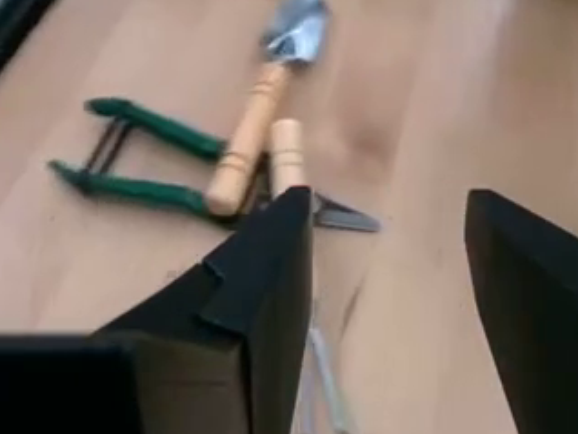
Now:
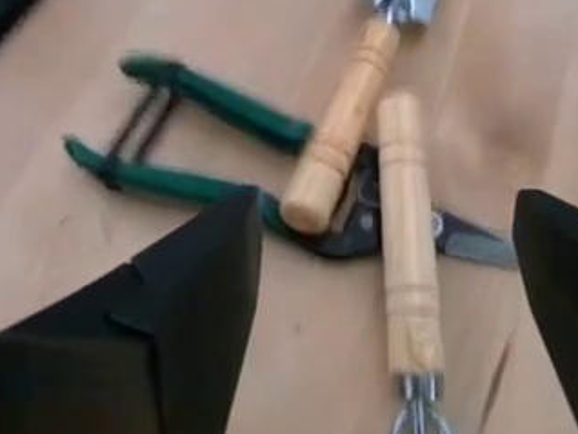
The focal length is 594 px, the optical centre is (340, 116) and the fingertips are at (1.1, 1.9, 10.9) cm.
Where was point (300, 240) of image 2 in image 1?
[217, 220]
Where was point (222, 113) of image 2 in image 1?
[162, 136]
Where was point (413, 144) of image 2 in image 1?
[296, 152]
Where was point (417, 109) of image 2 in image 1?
[299, 128]
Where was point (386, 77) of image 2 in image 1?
[278, 103]
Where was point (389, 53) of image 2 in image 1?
[281, 85]
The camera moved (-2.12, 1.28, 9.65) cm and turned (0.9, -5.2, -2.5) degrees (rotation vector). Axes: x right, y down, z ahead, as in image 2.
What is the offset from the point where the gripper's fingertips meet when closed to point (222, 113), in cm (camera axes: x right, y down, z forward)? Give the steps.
In image 1: (162, 136)
Lens distortion: small
Corrected for the turn = (162, 136) rotated by (-0.9, 5.2, 2.5) degrees = (218, 138)
Parallax in y = 138 - 113 = 25 px
Pixels from centre = 138 - 116 = 22 px
Depth = (focal length × move down - pixels from centre × move ahead) / parallax = (594 × 1.28 - 22 × 9.65) / 25 = (760.32 - 212.3) / 25 = 548.02 / 25 = 21.9 cm
Right of the camera = (x - centre x) × depth / focal length = (222 - 340) × 21.9 / 594 = -4.4 cm
Down from the camera = (y - centre y) × depth / focal length = (113 - 116) × 21.9 / 594 = -0.1 cm
From the fingertips = (right, down, depth) - fingertips = (-4.4, -0.1, 21.9) - (1.1, 1.9, 10.9) = (-5.5, -2.0, 11.0) cm
Between the fingers? no
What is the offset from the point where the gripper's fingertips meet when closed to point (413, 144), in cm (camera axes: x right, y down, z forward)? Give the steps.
In image 1: (296, 152)
Lens distortion: small
Corrected for the turn = (296, 152) rotated by (-0.9, 5.2, 2.5) degrees = (348, 160)
Parallax in x = 348 - 413 = -65 px
Pixels from centre = 348 - 340 = 8 px
Depth = (focal length × move right - pixels from centre × move ahead) / parallax = (594 × (-2.12) - 8 × 9.65) / (-65) = (-1259.28 - 77.2) / (-65) = -1336.48 / (-65) = 20.6 cm
Right of the camera = (x - centre x) × depth / focal length = (413 - 340) × 20.6 / 594 = 2.5 cm
Down from the camera = (y - centre y) × depth / focal length = (144 - 116) × 20.6 / 594 = 1.0 cm
From the fingertips = (right, down, depth) - fingertips = (2.5, 1.0, 20.6) - (1.1, 1.9, 10.9) = (1.4, -0.9, 9.7) cm
Between the fingers? no
